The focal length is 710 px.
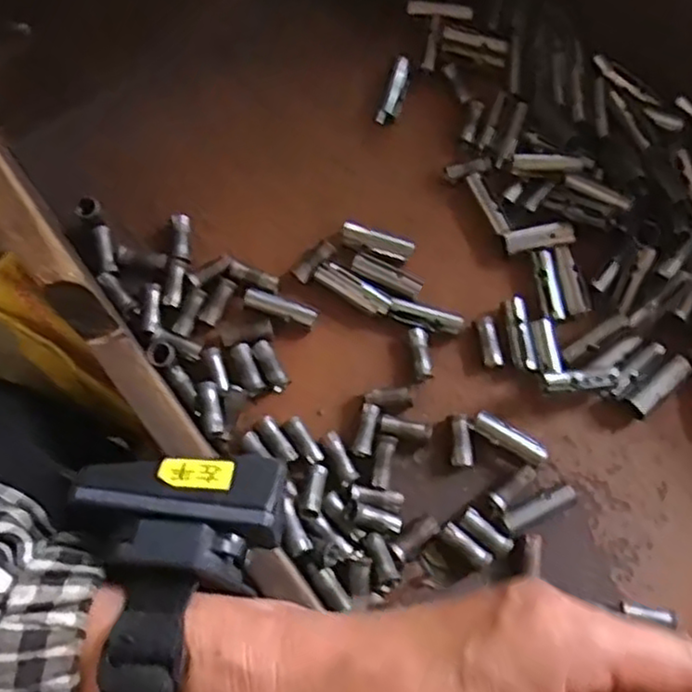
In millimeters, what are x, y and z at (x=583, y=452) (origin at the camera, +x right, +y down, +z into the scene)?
(118, 53, 353)

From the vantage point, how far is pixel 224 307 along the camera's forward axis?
14.12 inches

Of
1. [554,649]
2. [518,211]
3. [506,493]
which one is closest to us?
[554,649]

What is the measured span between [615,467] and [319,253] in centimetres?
18.2

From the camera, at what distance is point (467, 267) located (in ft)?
1.237

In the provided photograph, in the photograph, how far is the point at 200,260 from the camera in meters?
0.367

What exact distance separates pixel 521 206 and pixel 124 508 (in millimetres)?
251

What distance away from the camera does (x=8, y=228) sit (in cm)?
28.2

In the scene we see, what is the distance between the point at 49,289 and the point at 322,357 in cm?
13.4

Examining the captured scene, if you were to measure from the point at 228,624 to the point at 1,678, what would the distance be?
0.066m

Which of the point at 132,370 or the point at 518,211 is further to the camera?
the point at 518,211

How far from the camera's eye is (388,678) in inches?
8.02

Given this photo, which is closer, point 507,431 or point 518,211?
point 507,431

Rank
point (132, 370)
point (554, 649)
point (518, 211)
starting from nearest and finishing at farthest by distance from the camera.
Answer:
point (554, 649)
point (132, 370)
point (518, 211)

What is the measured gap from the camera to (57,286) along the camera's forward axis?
10.93 inches

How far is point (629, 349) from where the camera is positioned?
14.01 inches

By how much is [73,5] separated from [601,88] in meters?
0.268

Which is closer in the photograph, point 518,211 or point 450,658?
point 450,658

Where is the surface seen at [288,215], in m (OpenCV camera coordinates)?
(-0.031, -0.070, 0.384)

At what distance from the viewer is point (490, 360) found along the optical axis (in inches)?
13.97

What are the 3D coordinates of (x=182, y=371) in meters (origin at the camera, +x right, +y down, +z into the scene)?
(-0.080, 0.013, 0.350)

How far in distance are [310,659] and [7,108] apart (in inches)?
11.65

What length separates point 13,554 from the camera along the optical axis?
0.235 metres
